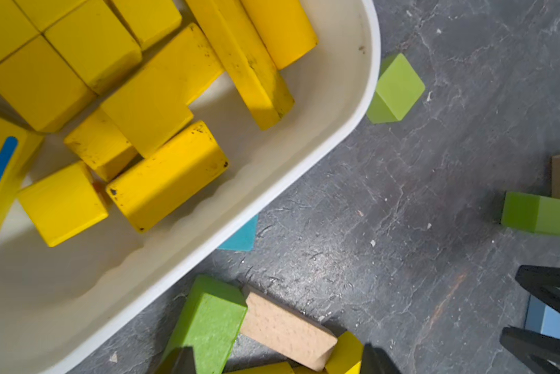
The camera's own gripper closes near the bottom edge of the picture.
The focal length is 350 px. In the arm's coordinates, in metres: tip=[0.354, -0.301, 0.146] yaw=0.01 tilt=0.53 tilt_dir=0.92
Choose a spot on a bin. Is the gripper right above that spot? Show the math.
Bin: pixel (367, 32)
Spot straight below the gripper: (204, 248)
Gap right in the image ≈ 0.072 m
Gap up in the image ≈ 0.111 m
Image right, in the arm's axes = (cos(yaw), sin(yaw)) = (cos(0.01), sin(0.01)) = (1.000, 0.010)
Image up, in the arm's axes = (-sin(yaw), cos(yaw)) = (-0.010, 1.000)
Move = gap right · image right + gap up · image up = 0.072 · (1.000, 0.010) + 0.111 · (-0.010, 1.000) = (0.071, 0.112) m
New position = tip + move = (0.354, -0.301) + (0.071, 0.112) = (0.425, -0.189) m
Distance to move = √(0.071² + 0.112²) = 0.133 m
Lined up (within 0.02 m)? 0.133 ≥ 0.02, so no
